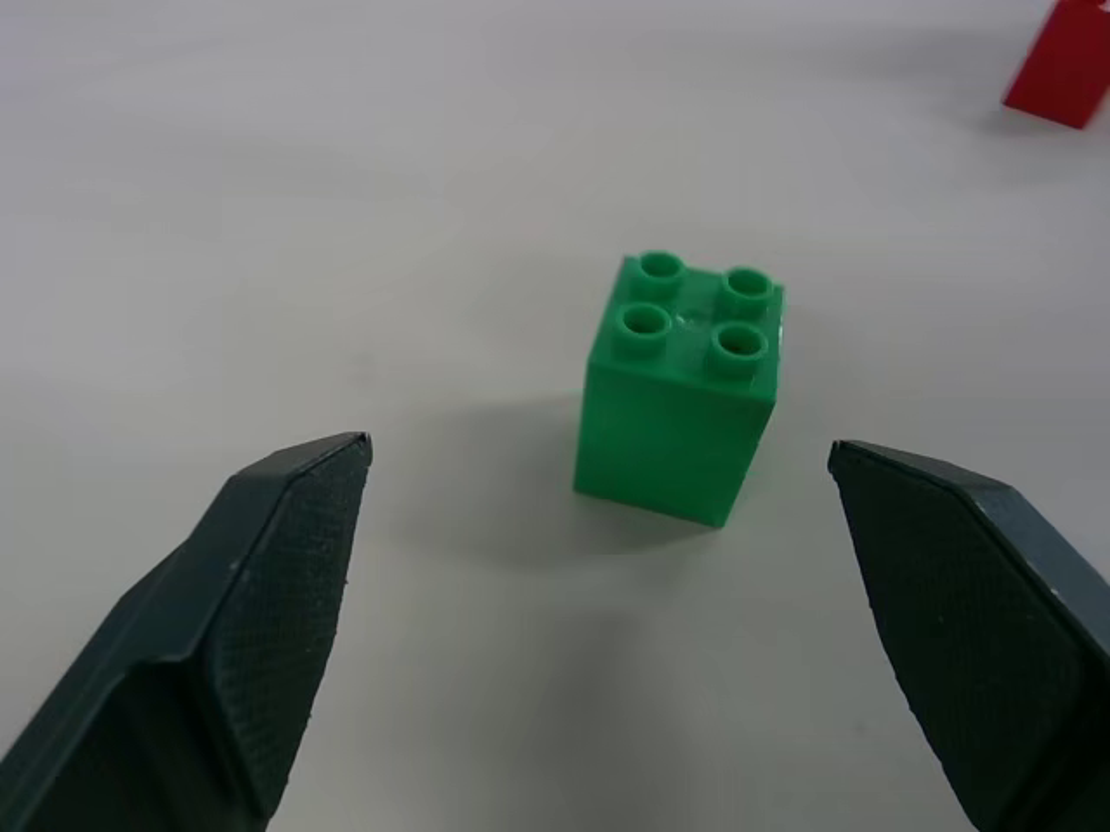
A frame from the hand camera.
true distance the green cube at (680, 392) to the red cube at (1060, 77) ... 9.3in
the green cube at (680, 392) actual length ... 1.8in
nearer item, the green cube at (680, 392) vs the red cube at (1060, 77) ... the green cube
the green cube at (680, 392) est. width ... 1.2in
